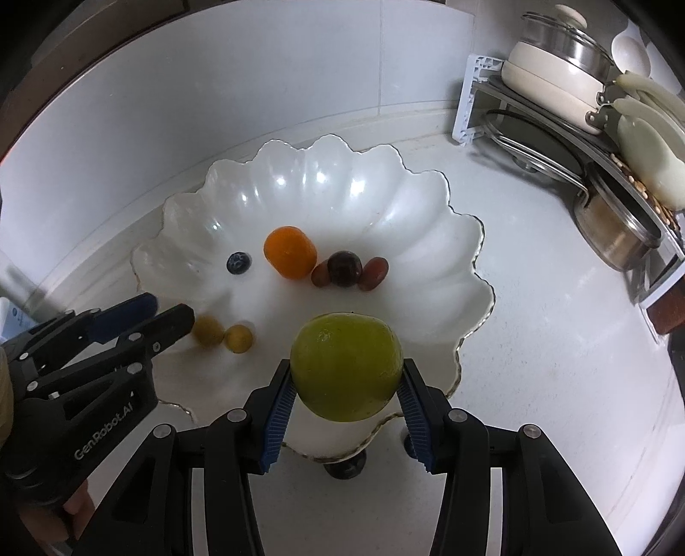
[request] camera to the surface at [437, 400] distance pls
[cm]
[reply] Around 8.6 cm
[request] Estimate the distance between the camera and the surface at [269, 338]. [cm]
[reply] Around 20.3 cm
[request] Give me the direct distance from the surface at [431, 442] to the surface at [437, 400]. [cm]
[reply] Around 2.1 cm
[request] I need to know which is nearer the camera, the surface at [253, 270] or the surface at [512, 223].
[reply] The surface at [253, 270]
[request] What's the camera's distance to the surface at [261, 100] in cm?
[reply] Around 23.2 cm
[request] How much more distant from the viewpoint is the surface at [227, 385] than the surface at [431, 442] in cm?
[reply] Around 10.3 cm
